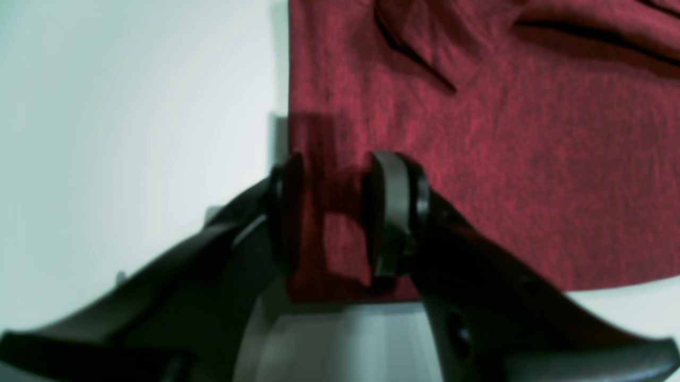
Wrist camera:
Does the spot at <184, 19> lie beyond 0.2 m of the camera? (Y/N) N
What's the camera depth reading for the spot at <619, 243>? About 0.119 m.
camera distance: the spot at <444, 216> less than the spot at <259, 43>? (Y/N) Y
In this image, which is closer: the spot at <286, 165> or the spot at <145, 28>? The spot at <286, 165> is closer to the camera.
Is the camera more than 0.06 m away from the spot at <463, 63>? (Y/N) Y
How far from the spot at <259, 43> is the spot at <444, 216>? Around 0.102 m.
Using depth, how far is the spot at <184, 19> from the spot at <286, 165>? Close to 0.089 m.
